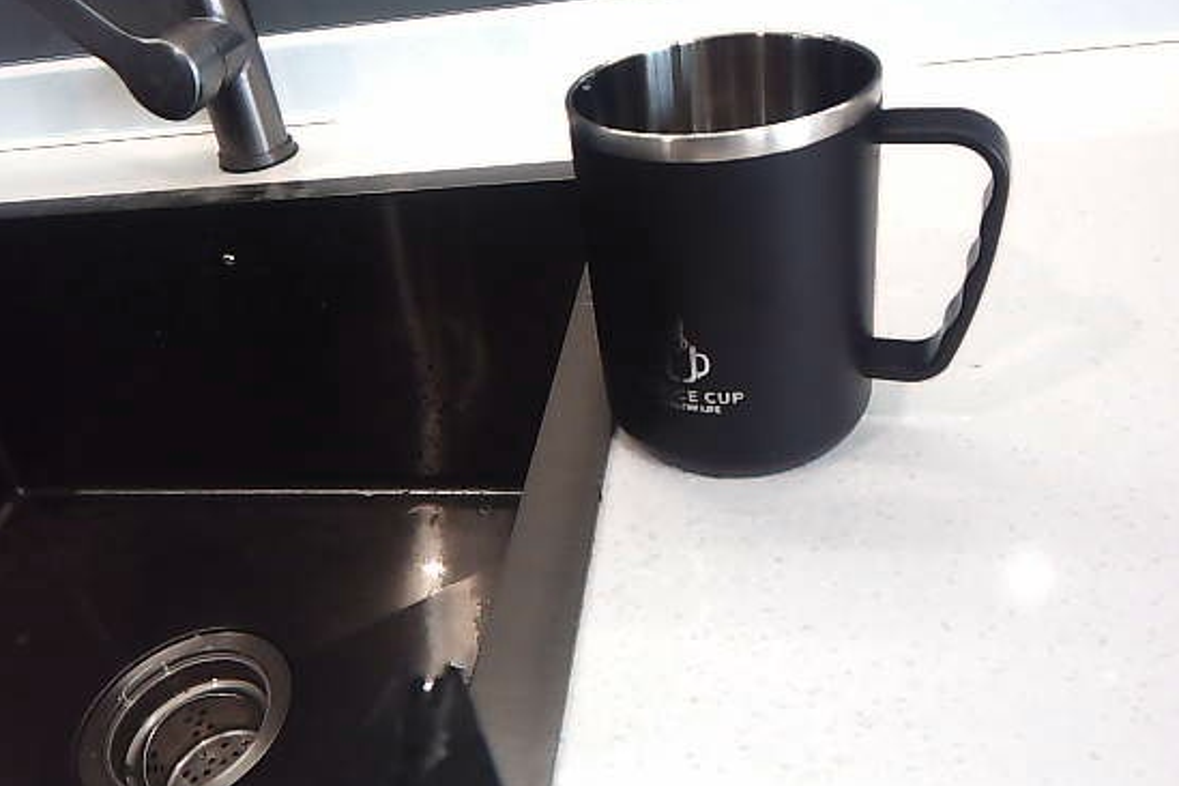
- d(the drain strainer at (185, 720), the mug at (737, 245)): 0.35 m
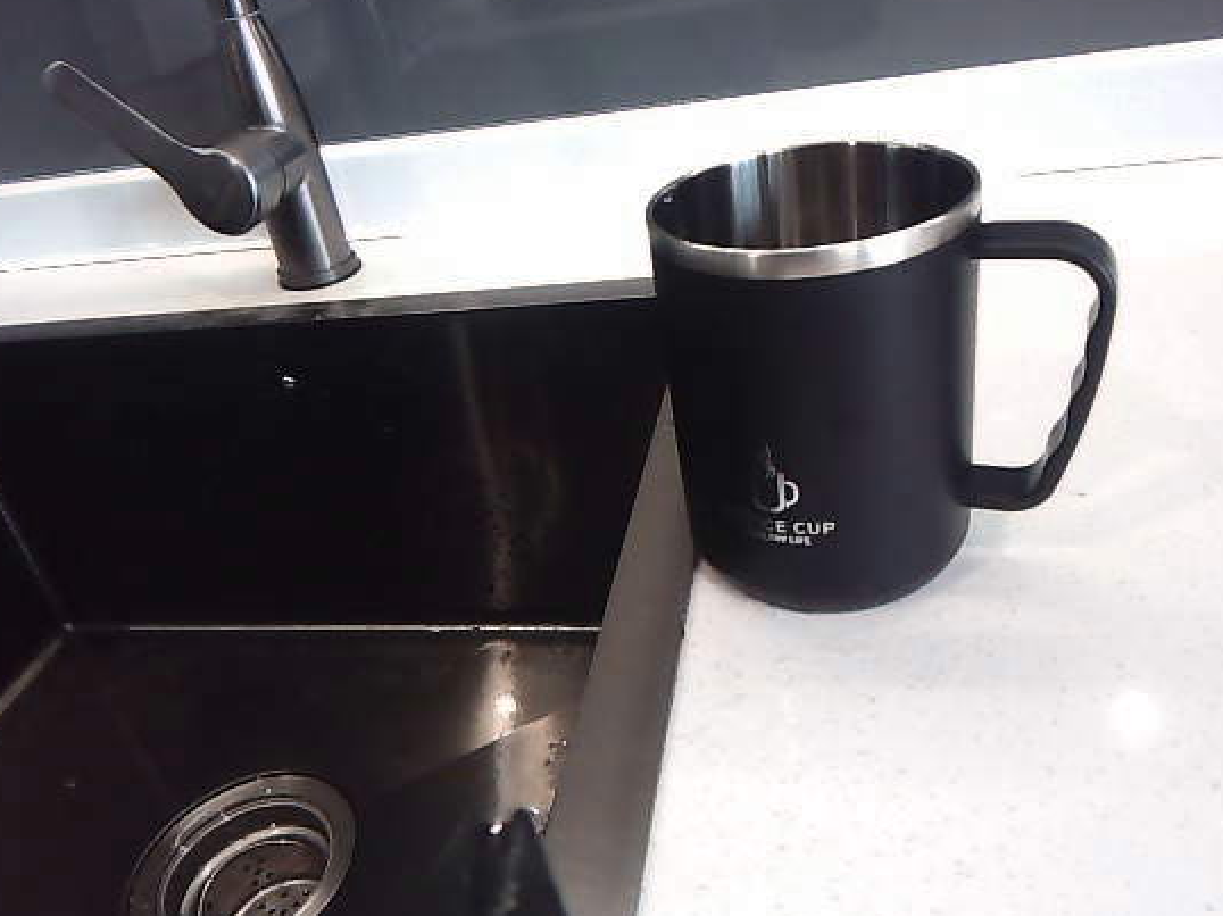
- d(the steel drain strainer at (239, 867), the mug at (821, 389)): 0.35 m
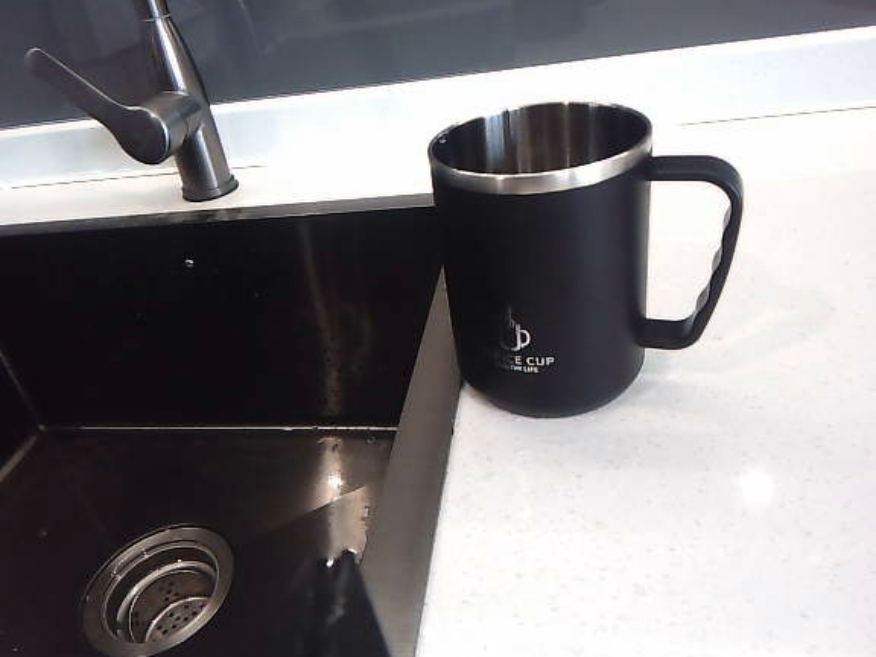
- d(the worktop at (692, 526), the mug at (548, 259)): 0.10 m
